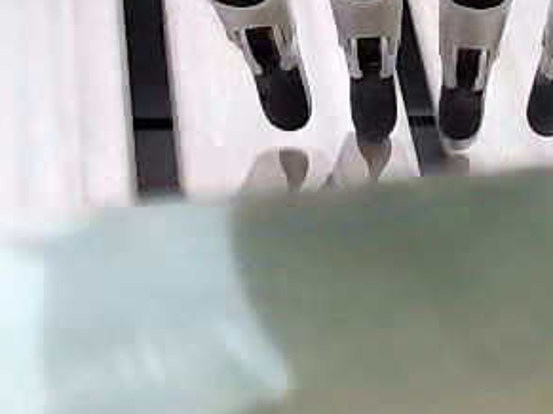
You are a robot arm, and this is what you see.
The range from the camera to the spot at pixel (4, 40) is 0.220 metres.
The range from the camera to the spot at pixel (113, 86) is 0.216 metres.
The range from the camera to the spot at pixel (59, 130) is 0.208 metres.
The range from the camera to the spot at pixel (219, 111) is 0.216 metres.
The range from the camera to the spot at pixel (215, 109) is 0.216 metres.
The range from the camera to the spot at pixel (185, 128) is 0.212 metres.
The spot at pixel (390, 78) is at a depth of 0.155 metres.
